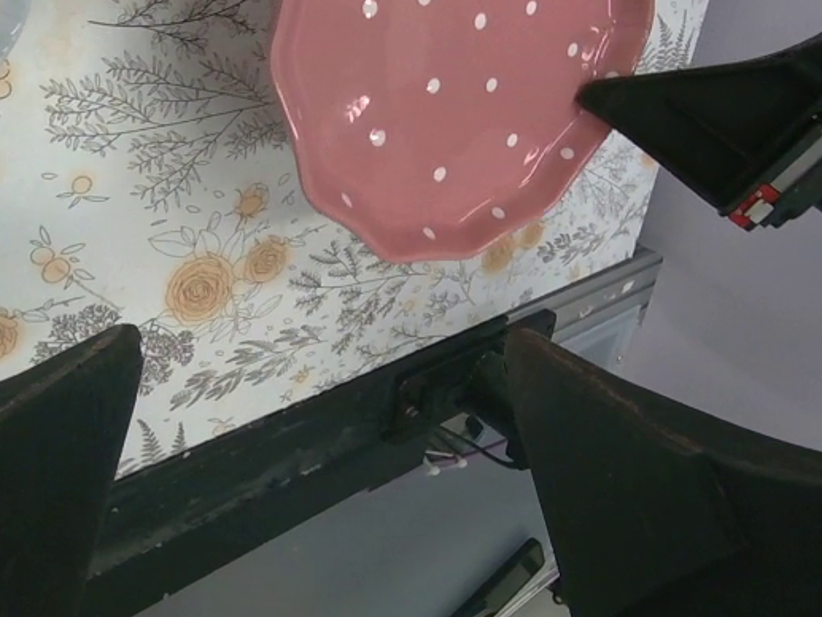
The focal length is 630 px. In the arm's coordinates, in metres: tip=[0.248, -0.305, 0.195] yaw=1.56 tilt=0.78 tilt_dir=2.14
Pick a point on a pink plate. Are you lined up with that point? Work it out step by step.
Pink plate: at (452, 7)
Going straight down, the gripper lands at: (71, 162)
Offset right in the picture ≈ 0.127 m
Offset up in the picture ≈ 0.062 m
Picture right, in the arm's axes = (cos(yaw), sin(yaw)) = (cos(1.56), sin(1.56)) = (0.011, 1.000)
Picture up, in the arm's axes = (-sin(yaw), cos(yaw)) = (-1.000, 0.011)
Move = offset right · picture right + offset up · picture up = 0.127 · (0.011, 1.000) + 0.062 · (-1.000, 0.011) = (-0.061, 0.128) m
New position = tip + move = (0.248, -0.305) + (-0.061, 0.128) = (0.187, -0.177) m
Distance to move = √((-0.061)² + 0.128²) = 0.142 m
Lined up (within 0.02 m)? 0.142 ≥ 0.02, so no
